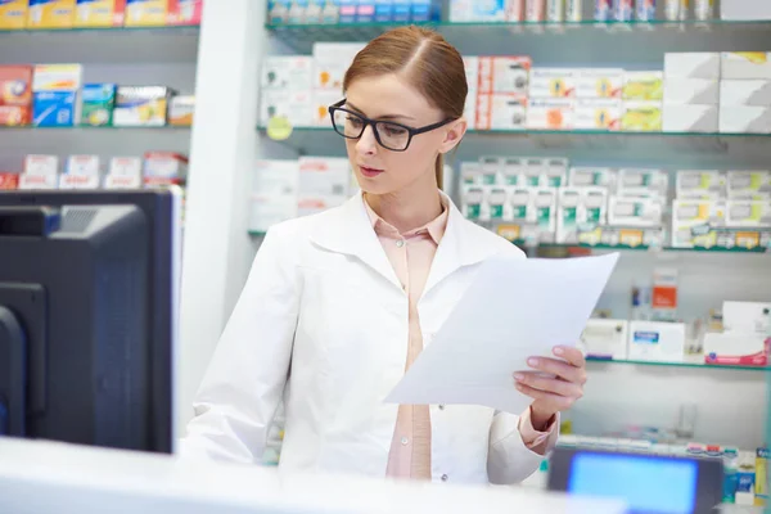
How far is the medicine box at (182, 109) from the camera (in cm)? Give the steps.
Edges: (181, 95), (181, 126)
Real size ≈ 12.9 cm
Size in the image = 126 - 95 = 31 px
Focal length ≈ 910 px
Distance = focal length * real size / size in the image = 910 * 12.9 / 31 = 378.7 cm
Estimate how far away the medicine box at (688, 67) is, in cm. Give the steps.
Edges: (663, 64), (719, 66)
Real size ≈ 19.7 cm
Size in the image = sqrt((719 - 663)^2 + (66 - 64)^2) = 56 px
Distance = focal length * real size / size in the image = 910 * 19.7 / 56 = 320.1 cm
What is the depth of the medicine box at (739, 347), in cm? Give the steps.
Edges: (703, 346), (767, 349)
Real size ≈ 22.3 cm
Size in the image = sqrt((767 - 703)^2 + (349 - 346)^2) = 64 px
Distance = focal length * real size / size in the image = 910 * 22.3 / 64 = 317.1 cm
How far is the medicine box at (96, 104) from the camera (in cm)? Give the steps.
Edges: (98, 83), (98, 126)
Real size ≈ 18.1 cm
Size in the image = 126 - 83 = 43 px
Distance = focal length * real size / size in the image = 910 * 18.1 / 43 = 383.0 cm
